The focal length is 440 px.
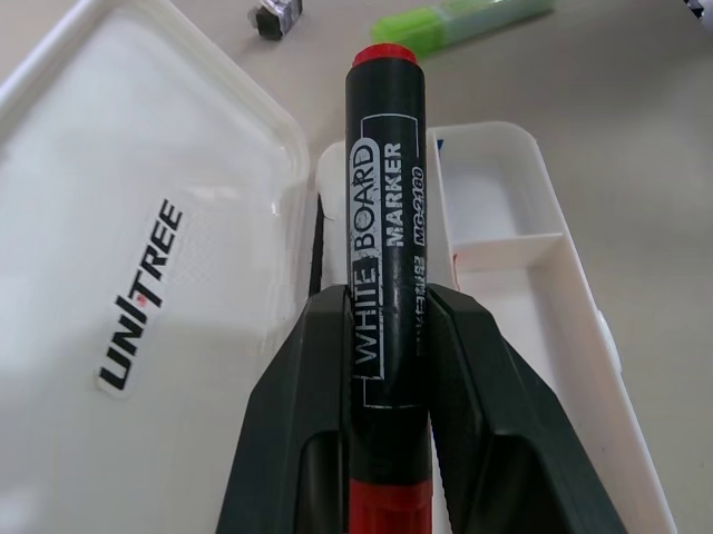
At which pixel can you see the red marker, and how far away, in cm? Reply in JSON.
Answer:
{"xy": [383, 211], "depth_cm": 9.1}

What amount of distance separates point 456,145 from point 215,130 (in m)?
0.097

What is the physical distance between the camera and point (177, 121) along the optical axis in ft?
0.448

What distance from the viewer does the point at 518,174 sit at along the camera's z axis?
17.7 cm

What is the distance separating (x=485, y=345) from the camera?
0.073 metres

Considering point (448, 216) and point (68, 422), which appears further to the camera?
point (448, 216)

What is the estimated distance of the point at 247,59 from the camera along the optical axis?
272 mm

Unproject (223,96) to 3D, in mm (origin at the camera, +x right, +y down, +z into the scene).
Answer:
(-48, -62, 158)

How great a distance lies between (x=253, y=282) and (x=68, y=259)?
2.16 inches

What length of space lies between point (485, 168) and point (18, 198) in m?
0.158

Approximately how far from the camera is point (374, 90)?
0.315 feet

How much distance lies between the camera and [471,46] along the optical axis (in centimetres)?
25.0

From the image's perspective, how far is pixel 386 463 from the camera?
8.5 cm

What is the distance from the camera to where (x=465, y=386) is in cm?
6.5

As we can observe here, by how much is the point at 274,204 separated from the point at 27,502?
0.112 m

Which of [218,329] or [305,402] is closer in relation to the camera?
[305,402]

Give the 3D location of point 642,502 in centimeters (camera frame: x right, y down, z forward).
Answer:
(7.1, 5.9, 10.8)

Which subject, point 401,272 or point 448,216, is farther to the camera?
point 448,216
